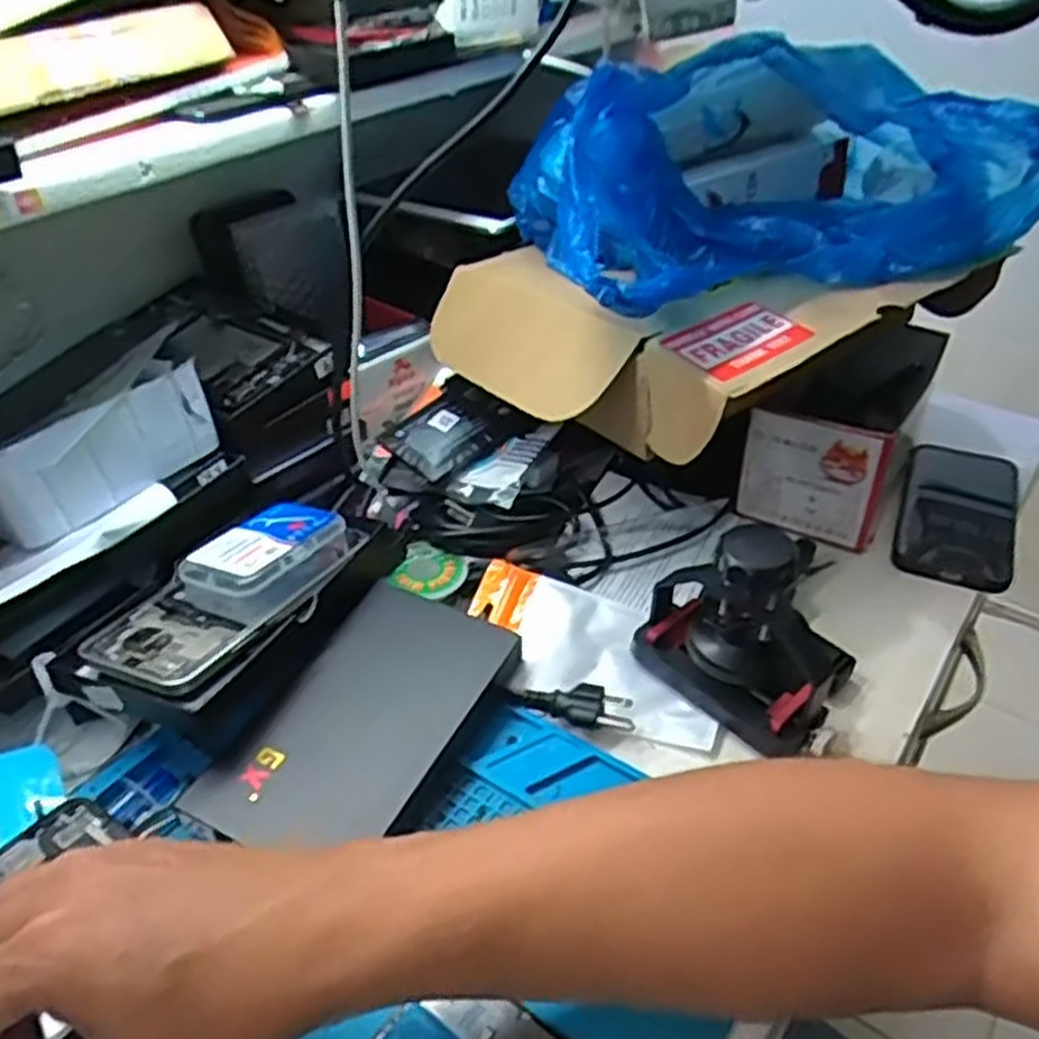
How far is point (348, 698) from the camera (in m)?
0.47
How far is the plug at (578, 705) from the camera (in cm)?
49.4
